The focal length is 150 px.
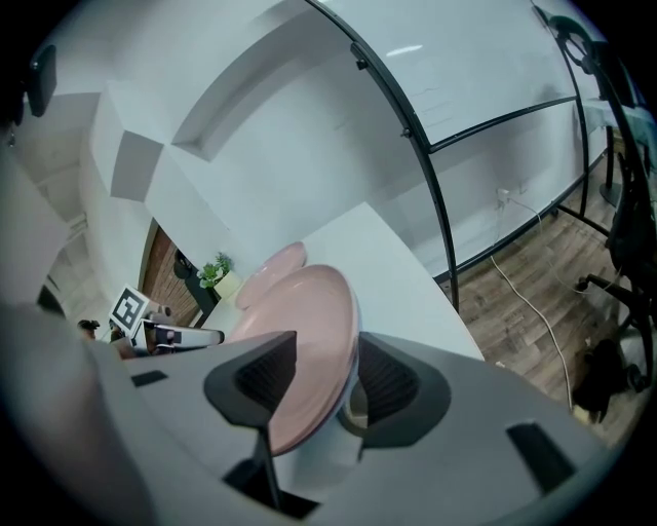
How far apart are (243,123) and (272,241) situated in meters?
0.60

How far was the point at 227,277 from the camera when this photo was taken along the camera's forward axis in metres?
0.61

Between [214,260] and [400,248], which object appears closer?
[400,248]

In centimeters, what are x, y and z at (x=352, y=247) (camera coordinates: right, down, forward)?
(5.2, -2.3, 31.6)

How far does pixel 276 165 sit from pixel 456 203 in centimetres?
87.9

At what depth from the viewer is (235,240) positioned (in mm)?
614

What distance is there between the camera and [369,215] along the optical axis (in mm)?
398

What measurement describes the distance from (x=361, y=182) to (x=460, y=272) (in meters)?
0.54

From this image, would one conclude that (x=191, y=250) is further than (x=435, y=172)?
Yes

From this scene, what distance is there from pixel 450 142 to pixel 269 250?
2.690 ft

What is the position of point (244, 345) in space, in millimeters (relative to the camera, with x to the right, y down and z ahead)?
(-48, 51, 78)

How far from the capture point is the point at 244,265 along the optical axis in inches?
26.72

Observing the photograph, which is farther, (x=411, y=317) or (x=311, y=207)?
(x=311, y=207)

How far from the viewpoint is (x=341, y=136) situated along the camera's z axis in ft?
1.76

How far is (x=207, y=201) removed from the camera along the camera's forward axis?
53.3 cm

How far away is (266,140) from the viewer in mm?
556

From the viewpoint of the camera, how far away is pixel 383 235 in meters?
0.28

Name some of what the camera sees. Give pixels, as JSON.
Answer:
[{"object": "black-framed glass partition", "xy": [482, 77]}]
